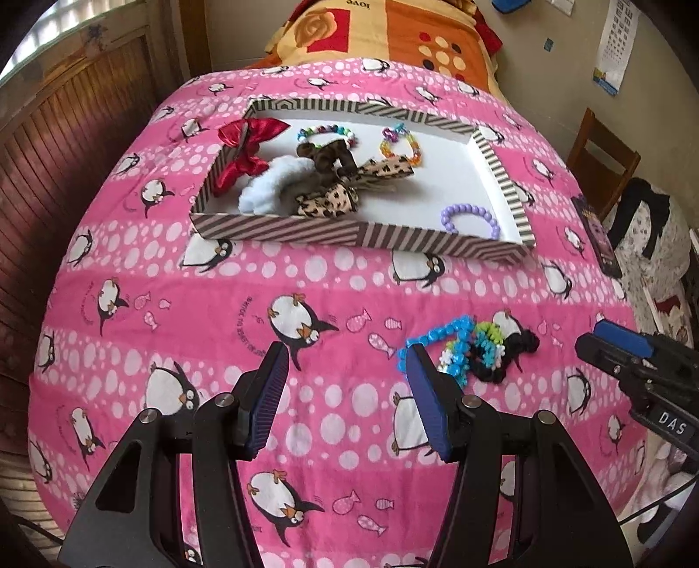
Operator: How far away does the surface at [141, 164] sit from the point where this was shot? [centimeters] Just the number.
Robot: 26
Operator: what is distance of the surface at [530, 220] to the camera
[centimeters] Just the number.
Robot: 29
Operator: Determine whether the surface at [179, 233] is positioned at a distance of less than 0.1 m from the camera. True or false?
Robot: false
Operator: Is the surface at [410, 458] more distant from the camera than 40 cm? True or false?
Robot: false
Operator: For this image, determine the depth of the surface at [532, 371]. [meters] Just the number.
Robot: 0.20
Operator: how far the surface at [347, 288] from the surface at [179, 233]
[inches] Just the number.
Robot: 7
